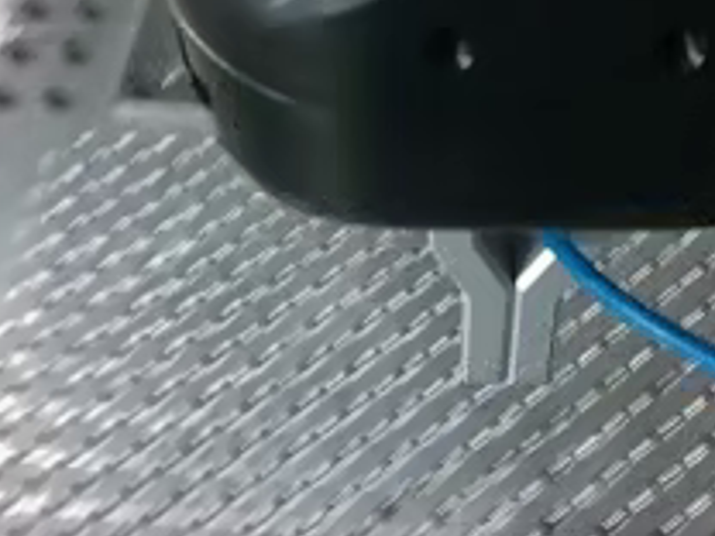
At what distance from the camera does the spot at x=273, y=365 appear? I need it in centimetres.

42.8 centimetres

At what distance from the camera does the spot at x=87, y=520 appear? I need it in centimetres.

40.6 centimetres

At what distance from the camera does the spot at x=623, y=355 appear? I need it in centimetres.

40.4 centimetres

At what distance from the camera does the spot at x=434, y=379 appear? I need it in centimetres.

41.3 centimetres

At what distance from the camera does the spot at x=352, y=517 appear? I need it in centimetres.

38.8 centimetres

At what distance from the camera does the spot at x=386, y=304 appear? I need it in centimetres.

43.5 centimetres

